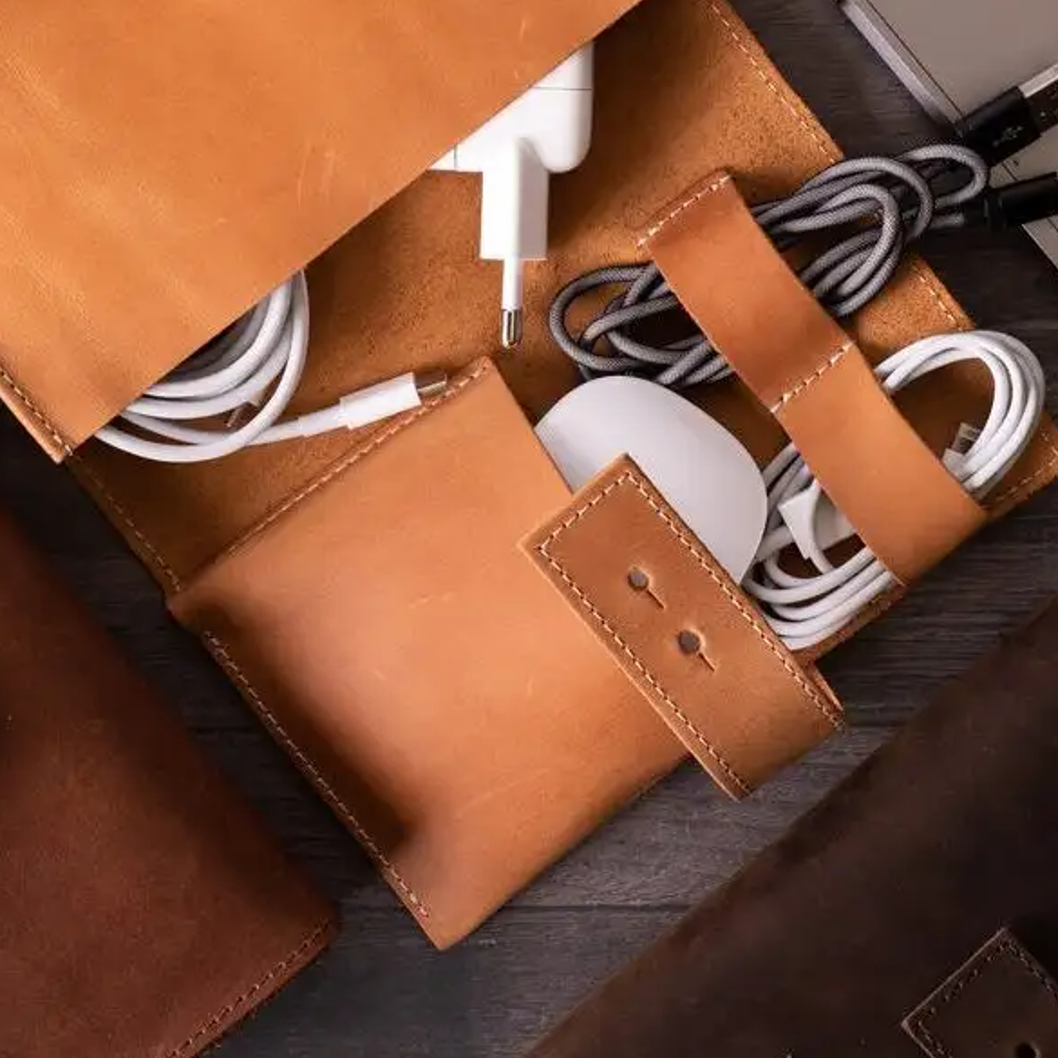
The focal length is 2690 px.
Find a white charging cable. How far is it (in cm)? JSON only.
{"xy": [250, 389], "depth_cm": 59.8}
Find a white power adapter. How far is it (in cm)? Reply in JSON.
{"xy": [525, 172], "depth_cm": 59.1}
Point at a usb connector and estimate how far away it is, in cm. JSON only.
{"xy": [1020, 116], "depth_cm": 58.6}
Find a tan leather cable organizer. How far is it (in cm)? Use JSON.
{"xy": [310, 131], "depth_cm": 57.3}
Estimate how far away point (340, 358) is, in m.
0.62
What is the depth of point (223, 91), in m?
0.57
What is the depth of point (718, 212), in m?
0.59
